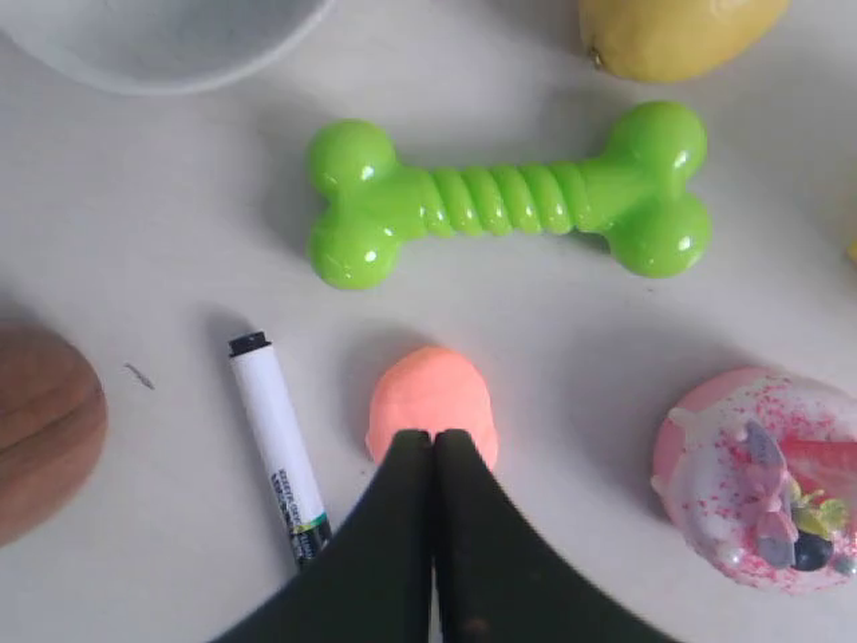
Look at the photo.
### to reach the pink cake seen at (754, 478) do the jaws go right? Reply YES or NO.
YES

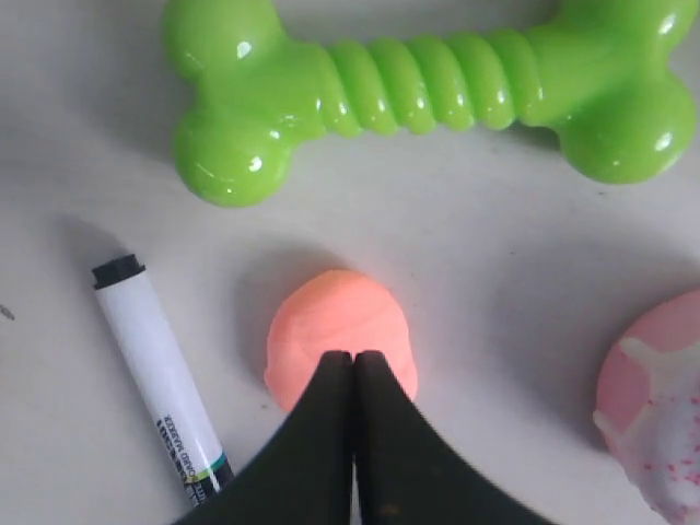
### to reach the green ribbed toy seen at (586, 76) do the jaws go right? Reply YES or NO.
YES

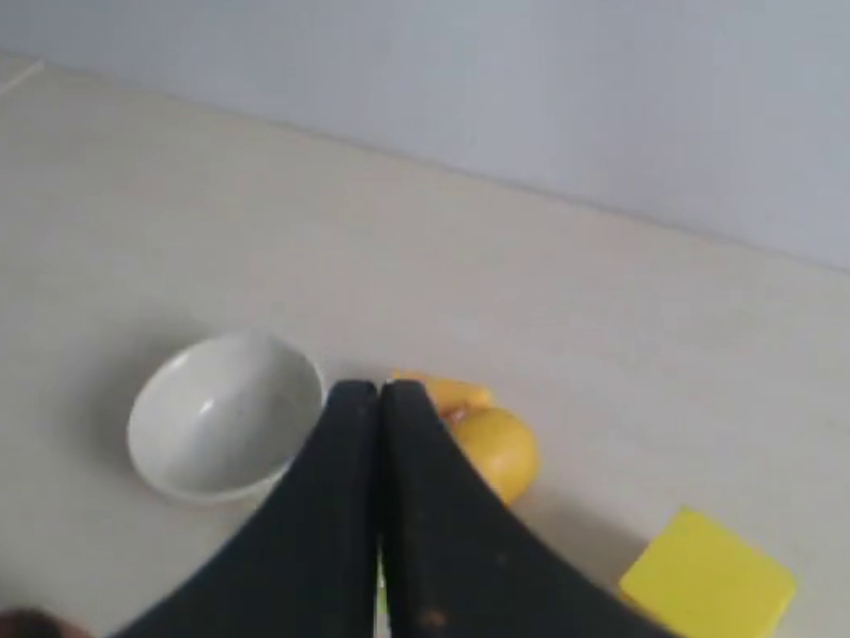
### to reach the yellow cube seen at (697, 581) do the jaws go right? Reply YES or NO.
YES

